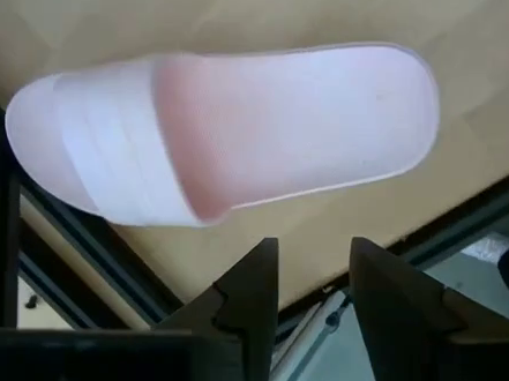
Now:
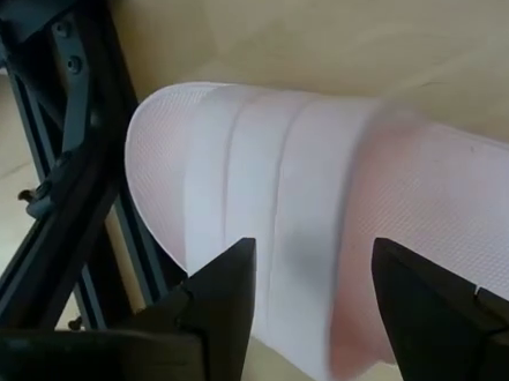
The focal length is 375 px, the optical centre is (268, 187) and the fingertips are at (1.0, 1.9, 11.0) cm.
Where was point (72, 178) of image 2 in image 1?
out of view
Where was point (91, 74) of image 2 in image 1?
out of view
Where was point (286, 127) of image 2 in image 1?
[113, 90]
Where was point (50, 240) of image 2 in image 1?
out of view
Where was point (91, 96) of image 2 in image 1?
out of view
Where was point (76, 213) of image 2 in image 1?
out of view
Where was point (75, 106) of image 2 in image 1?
out of view
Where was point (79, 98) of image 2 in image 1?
out of view
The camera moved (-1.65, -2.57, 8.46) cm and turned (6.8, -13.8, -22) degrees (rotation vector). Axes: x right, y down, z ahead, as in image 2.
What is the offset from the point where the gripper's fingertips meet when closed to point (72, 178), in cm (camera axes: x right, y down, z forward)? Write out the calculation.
Same point in image 1: out of view, so can't triangulate
Estimated depth ≈ 16.7 cm
Right of the camera = (x - centre x) · depth / focal length = (72 - 268) · 16.7 / 375 = -8.7 cm
Down from the camera = (y - centre y) · depth / focal length = (178 - 187) · 16.7 / 375 = -0.4 cm
Offset = (right, down, depth) - fingertips = (-8.7, -0.4, 16.7) - (1.0, 1.9, 11.0) = (-9.7, -2.3, 5.7) cm
Would the fingertips close on that exact spot? no
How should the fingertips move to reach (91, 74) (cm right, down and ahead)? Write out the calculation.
Same point in image 1: out of view, so can't triangulate
Estimated depth ≈ 19.4 cm
Right of the camera = (x - centre x) · depth / focal length = (91 - 268) · 19.4 / 375 = -9.2 cm
Down from the camera = (y - centre y) · depth / focal length = (74 - 187) · 19.4 / 375 = -5.8 cm
Offset = (right, down, depth) - fingertips = (-9.2, -5.8, 19.4) - (1.0, 1.9, 11.0) = (-10.2, -7.7, 8.4) cm
Would the fingertips close on that exact spot? no
